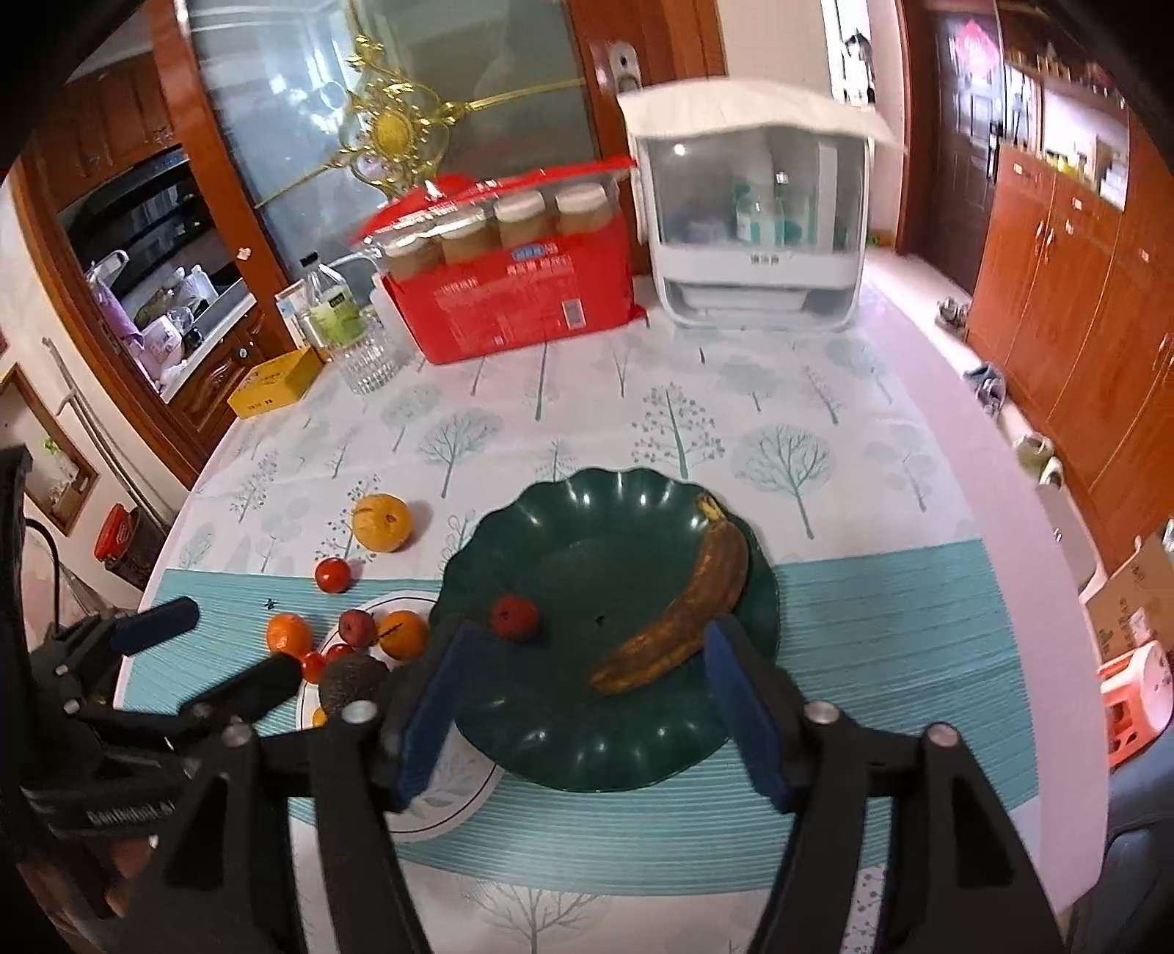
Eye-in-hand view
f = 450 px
Would a small pan to the right move the orange near (x=288, y=633) closer to the edge of the picture?
[1] yes [2] no
[1]
Panning a tight window horizontally from the brown avocado toward the browned banana: is that a pan to the right or left?
[1] left [2] right
[2]
After turning the image 90 degrees clockwise, is the browned banana above or below the yellow fruit near (x=382, y=522)?
[1] below [2] above
[1]
